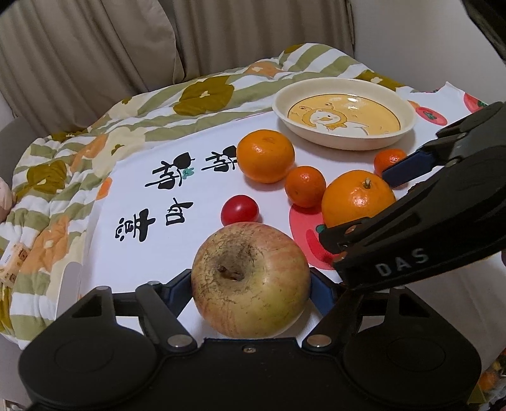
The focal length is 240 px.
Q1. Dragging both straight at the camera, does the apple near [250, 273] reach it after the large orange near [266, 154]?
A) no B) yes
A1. A)

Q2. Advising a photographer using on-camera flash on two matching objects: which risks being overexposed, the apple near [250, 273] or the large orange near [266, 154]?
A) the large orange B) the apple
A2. B)

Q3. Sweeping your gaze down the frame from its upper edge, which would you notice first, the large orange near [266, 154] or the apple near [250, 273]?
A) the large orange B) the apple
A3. A)

